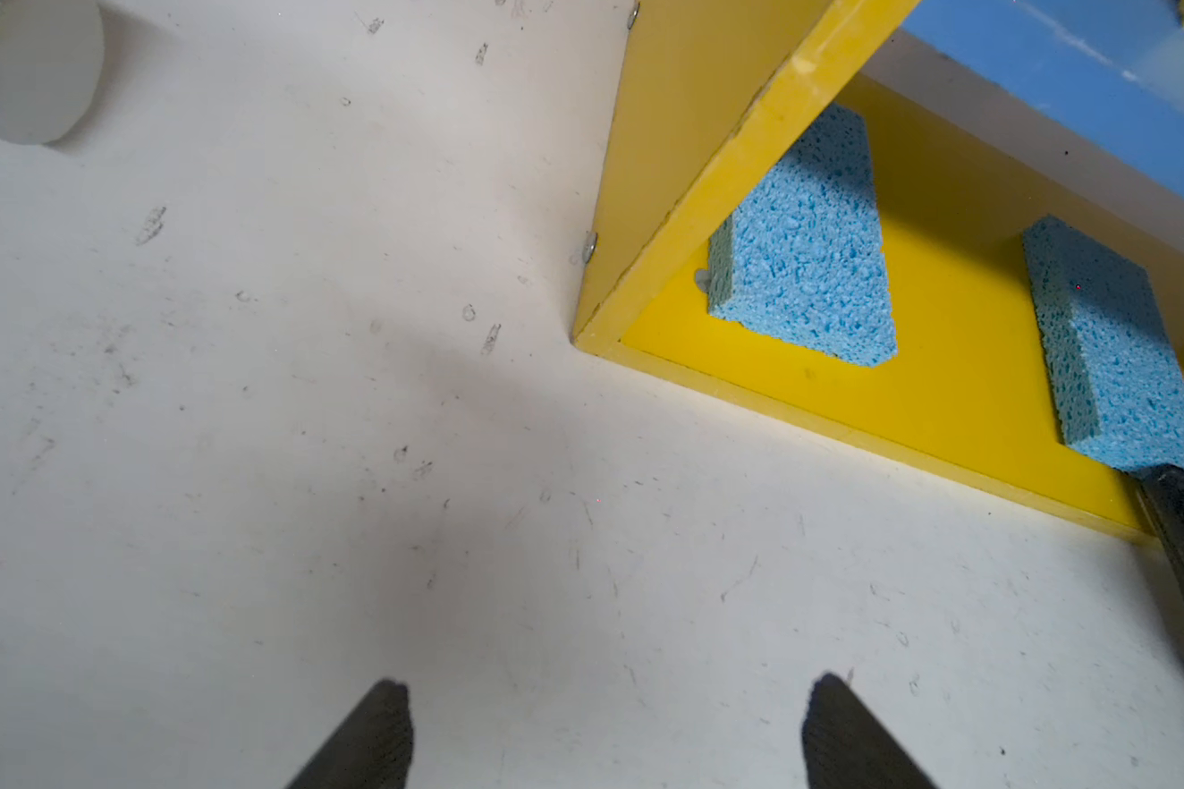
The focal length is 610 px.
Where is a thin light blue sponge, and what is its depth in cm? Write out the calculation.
Position in the image: (1123, 406)
Edges: (1056, 218), (1144, 468)
Apparent size = √((1144 - 1056)² + (468 - 218)²) = 265 px
Real size ≈ 12.2 cm
Distance from the camera = focal length · real size / apparent size = 610 · 12.2 / 265 = 28.1 cm
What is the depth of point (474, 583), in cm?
16.8
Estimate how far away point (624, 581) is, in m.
0.18
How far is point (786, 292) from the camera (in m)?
0.22
